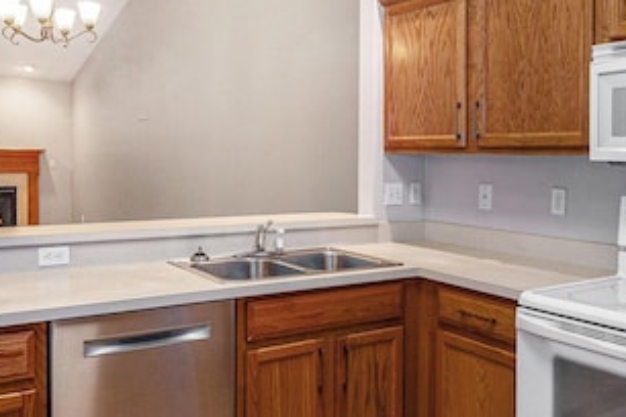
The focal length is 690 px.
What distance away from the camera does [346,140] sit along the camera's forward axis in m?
3.92

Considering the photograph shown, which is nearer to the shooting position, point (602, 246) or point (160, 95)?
point (602, 246)

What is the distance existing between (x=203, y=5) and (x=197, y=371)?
392cm

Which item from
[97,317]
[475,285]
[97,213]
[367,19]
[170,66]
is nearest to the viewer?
[97,317]

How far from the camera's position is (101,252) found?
2597 mm

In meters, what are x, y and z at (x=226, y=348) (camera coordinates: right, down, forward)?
(-0.29, 0.46, 2.25)

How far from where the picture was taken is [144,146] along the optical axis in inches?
261

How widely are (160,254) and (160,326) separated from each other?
655 millimetres

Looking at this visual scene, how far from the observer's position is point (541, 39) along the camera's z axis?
8.10 feet

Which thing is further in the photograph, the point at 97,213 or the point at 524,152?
the point at 97,213

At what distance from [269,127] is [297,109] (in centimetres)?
34

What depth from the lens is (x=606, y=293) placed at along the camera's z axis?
84.1 inches

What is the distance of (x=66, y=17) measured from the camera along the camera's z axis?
188 inches

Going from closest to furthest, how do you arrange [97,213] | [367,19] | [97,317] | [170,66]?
[97,317], [367,19], [170,66], [97,213]

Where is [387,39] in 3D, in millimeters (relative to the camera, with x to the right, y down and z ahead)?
(344, -783, 3164)

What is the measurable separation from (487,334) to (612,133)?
0.78 meters

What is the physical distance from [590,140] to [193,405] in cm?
156

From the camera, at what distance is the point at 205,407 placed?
2.22 metres

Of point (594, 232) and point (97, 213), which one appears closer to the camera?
point (594, 232)

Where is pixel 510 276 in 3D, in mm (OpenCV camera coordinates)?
(696, 241, 2453)

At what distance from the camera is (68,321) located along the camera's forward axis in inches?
77.4

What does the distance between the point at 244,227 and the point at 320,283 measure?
0.61 metres

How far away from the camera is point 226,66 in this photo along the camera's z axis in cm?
505
